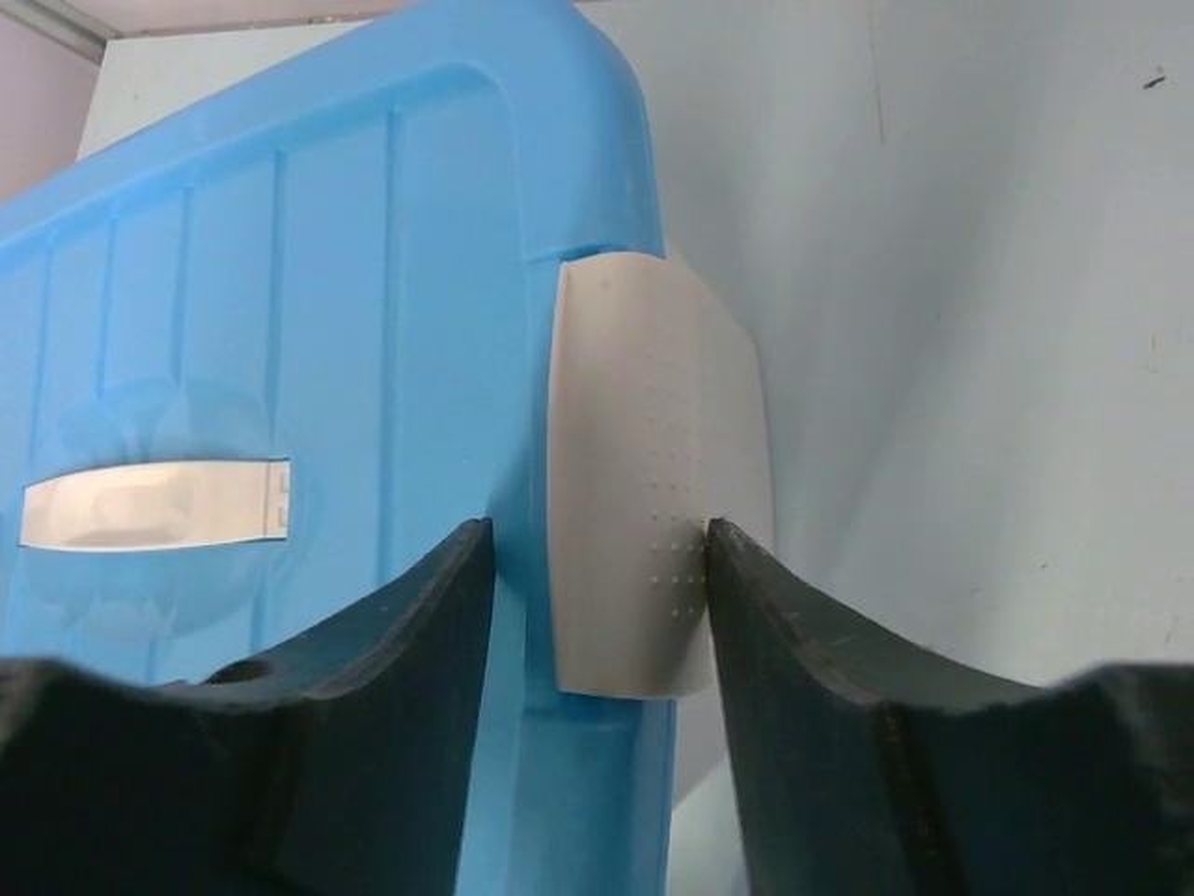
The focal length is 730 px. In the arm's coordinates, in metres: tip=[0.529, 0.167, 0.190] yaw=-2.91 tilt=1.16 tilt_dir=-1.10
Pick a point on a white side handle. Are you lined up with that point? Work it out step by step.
White side handle: at (180, 503)
Spot straight below the gripper: (599, 535)
Error right in the image ~ -0.121 m
Error up in the image ~ 0.012 m
Image right, in the arm's axes = (cos(yaw), sin(yaw)) = (cos(-2.91), sin(-2.91)) = (-0.973, -0.230)
Image up, in the arm's axes = (-sin(yaw), cos(yaw)) = (0.230, -0.973)
Move = error right * image right + error up * image up = -0.121 * (-0.973, -0.230) + 0.012 * (0.230, -0.973) = (0.120, 0.016) m
Target = tip + move = (0.529, 0.167) + (0.120, 0.016) = (0.649, 0.183) m
Length of the move = sqrt(0.120**2 + 0.016**2) = 0.121 m
Lined up (within 0.02 m)? 0.121 >= 0.02, so no
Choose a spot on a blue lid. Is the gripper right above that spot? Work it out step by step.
Blue lid: at (305, 271)
Spot straight below the gripper: (599, 535)
Error right in the image ~ -0.076 m
Error up in the image ~ 0.068 m
Image right, in the arm's axes = (cos(yaw), sin(yaw)) = (cos(-2.91), sin(-2.91)) = (-0.973, -0.230)
Image up, in the arm's axes = (-sin(yaw), cos(yaw)) = (0.230, -0.973)
Move = error right * image right + error up * image up = -0.076 * (-0.973, -0.230) + 0.068 * (0.230, -0.973) = (0.090, -0.049) m
Target = tip + move = (0.529, 0.167) + (0.090, -0.049) = (0.619, 0.118) m
Length of the move = sqrt(0.090**2 + (-0.049)**2) = 0.102 m
Lined up (within 0.02 m)? 0.102 >= 0.02, so no
